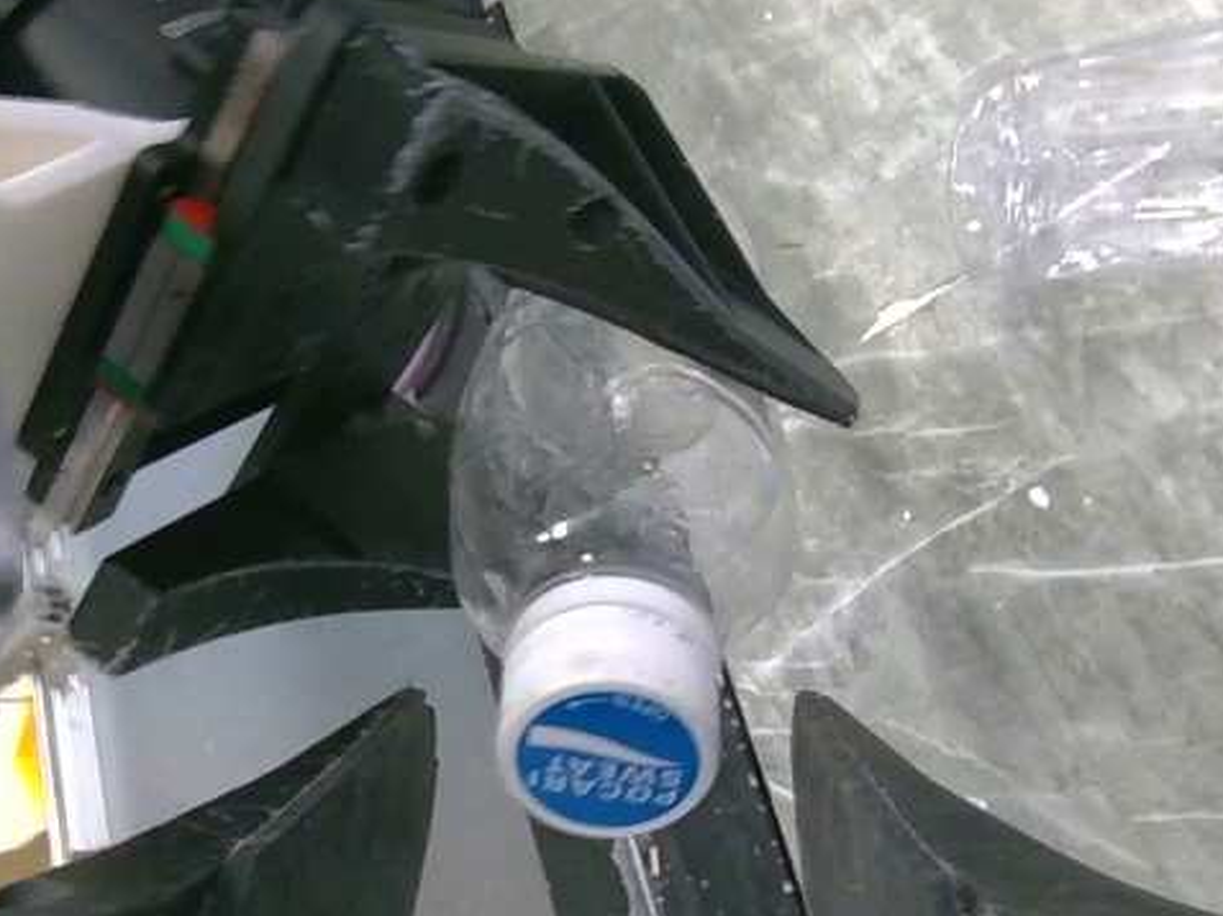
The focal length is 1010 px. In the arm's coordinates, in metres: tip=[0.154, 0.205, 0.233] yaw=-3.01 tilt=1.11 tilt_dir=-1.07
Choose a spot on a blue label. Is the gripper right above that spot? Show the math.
Blue label: pixel (608, 758)
Going straight down, the gripper lands at: (611, 713)
Offset right in the picture ≈ 0.011 m
Offset up in the picture ≈ -0.006 m
Picture right, in the arm's axes = (cos(yaw), sin(yaw)) = (cos(-3.01), sin(-3.01)) = (-0.991, -0.131)
Picture up, in the arm's axes = (-sin(yaw), cos(yaw)) = (0.131, -0.991)
Move = offset right * picture right + offset up * picture up = 0.011 * (-0.991, -0.131) + (-0.006) * (0.131, -0.991) = (-0.012, 0.005) m
Target = tip + move = (0.154, 0.205) + (-0.012, 0.005) = (0.142, 0.210) m
Length of the move = sqrt((-0.012)^2 + 0.005^2) = 0.013 m
Lined up (within 0.02 m)? 0.013 < 0.02, so yes
